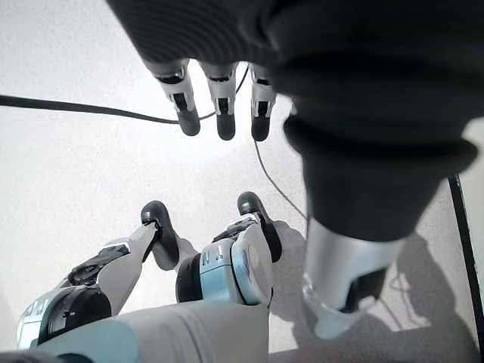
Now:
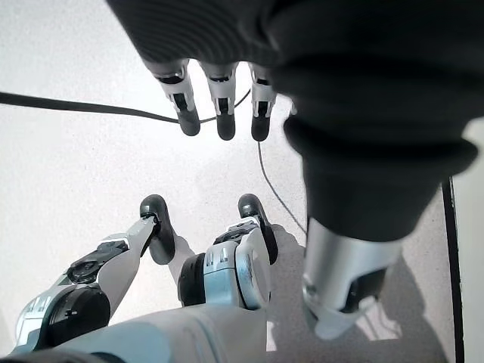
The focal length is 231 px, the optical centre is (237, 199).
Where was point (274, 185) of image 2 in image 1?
[275, 182]
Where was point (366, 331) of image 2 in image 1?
[382, 323]
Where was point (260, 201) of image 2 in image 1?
[259, 198]
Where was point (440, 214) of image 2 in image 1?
[448, 195]
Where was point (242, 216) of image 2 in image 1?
[241, 214]
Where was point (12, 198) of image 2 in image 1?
[19, 217]
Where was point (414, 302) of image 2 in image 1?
[429, 288]
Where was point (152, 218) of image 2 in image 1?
[153, 224]
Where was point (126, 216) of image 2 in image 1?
[129, 225]
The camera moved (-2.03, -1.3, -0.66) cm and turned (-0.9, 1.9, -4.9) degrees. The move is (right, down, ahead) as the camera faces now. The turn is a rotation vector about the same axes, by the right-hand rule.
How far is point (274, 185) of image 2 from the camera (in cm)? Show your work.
Match in image 1: (275, 182)
Lens distortion: small
Without the rotation = (275, 182) rotated by (0.9, -1.9, 4.9) degrees = (269, 181)
Shift in x = 269 - 274 = -5 px, too small to triangulate
Depth: about 60.3 cm
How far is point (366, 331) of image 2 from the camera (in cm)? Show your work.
Match in image 1: (382, 323)
Lens distortion: small
Without the rotation = (382, 323) rotated by (0.9, -1.9, 4.9) degrees = (360, 327)
Shift in x = 360 - 366 = -6 px, too small to triangulate
Depth: about 60.9 cm
